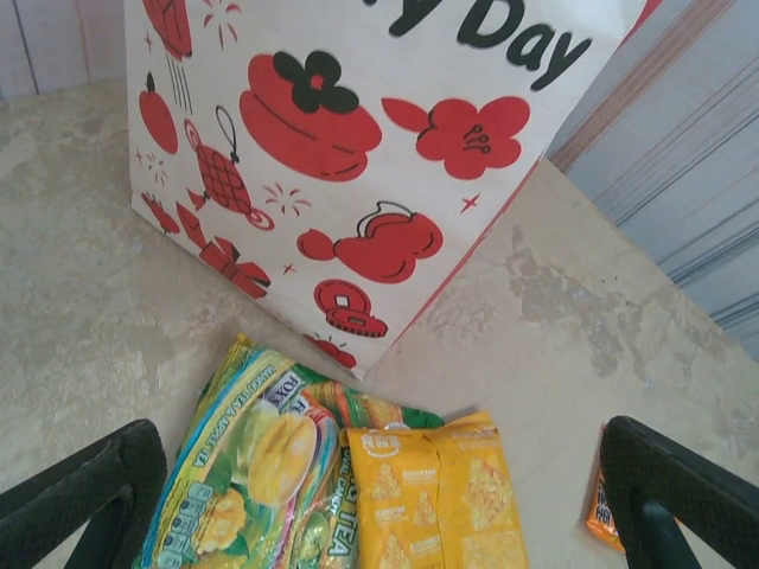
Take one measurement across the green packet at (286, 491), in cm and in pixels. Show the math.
True size ≈ 10.4 cm
Opposite edges: (180, 448), (356, 520)
Apparent size = sqrt((356 - 180)^2 + (520 - 448)^2) = 190 px
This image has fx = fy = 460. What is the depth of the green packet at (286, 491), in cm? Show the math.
Distance = focal length * true size / apparent size = 460 * 10.4 / 190 = 25.2 cm
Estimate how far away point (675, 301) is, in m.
0.534
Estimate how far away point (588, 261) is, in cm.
51.1
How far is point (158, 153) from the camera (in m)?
0.262
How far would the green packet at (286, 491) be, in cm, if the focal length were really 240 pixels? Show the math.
Distance = focal length * true size / apparent size = 240 * 10.4 / 190 = 13.1 cm
